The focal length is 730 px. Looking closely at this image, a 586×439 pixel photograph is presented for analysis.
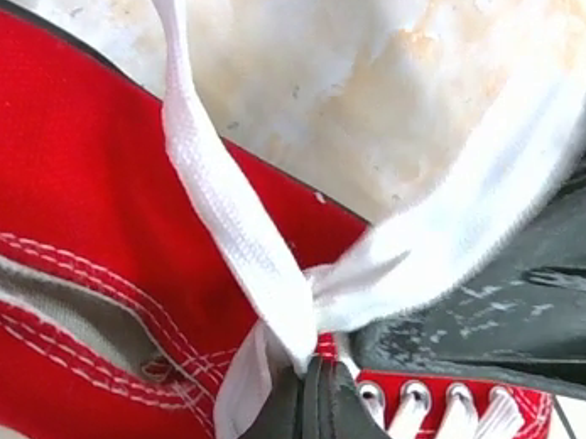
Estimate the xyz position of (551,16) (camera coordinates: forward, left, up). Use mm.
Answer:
(266, -93, 73)

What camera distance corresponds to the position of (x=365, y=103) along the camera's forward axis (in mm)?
212

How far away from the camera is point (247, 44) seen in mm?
187

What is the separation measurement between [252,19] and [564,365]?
112mm

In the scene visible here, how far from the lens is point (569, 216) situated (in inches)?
4.98

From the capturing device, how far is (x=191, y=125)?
126 mm

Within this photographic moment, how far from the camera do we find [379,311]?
132 mm

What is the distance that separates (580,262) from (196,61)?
0.100 metres

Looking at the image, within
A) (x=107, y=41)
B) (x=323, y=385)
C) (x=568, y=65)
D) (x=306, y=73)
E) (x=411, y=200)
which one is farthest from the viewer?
(x=568, y=65)

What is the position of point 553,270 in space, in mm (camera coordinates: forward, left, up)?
(131, -47, -9)

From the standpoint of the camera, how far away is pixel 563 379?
139mm

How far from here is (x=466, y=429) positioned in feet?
0.604

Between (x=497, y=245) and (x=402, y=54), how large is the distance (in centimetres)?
10.7

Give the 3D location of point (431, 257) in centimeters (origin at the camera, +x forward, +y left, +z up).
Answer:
(13.1, -2.5, -0.7)

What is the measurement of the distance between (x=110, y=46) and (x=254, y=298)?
7.4 centimetres

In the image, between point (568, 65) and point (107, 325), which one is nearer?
point (107, 325)

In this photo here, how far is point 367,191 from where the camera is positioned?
0.214m

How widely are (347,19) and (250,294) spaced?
11.0 cm

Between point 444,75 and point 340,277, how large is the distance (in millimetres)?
121

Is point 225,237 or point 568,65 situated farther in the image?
point 568,65

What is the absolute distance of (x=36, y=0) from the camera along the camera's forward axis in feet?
0.509

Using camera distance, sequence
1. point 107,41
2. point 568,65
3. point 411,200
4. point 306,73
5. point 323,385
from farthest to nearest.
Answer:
point 568,65, point 411,200, point 306,73, point 107,41, point 323,385

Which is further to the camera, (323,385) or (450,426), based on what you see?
(450,426)
